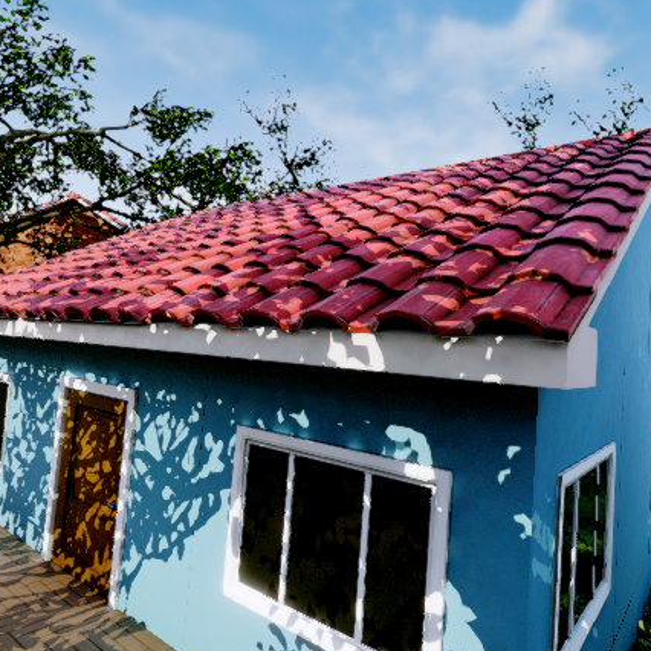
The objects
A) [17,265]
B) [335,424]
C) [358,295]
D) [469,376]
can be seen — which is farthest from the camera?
[17,265]

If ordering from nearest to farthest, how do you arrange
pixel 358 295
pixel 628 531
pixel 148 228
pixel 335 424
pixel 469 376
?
pixel 469 376 < pixel 358 295 < pixel 335 424 < pixel 628 531 < pixel 148 228

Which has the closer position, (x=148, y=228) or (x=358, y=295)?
(x=358, y=295)

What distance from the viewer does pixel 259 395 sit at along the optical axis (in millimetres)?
4156

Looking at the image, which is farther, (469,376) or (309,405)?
(309,405)

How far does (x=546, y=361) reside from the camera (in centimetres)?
206

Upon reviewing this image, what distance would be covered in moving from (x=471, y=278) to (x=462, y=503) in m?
1.36

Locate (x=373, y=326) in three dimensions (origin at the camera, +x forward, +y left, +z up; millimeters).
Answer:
(2635, -269, -3)

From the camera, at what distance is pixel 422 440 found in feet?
10.2

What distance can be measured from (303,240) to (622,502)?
4.43 metres

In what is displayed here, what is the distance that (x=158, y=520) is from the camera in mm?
4935

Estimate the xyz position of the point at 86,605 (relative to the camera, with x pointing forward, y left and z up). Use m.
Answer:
(5.30, 2.43, -2.88)

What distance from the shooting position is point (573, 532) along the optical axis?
345 cm

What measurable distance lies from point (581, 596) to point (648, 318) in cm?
426

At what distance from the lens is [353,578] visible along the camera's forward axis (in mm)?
3408

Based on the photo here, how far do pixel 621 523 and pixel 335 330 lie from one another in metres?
4.31

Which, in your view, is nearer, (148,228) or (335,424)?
(335,424)

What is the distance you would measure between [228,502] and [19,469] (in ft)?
14.5

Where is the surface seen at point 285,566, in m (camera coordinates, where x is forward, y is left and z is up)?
(3.81, 0.30, -1.85)

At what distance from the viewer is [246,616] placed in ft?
13.2

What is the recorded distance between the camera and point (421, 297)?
2.60 m

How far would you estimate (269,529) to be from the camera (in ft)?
13.1

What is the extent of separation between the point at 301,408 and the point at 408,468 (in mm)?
1038
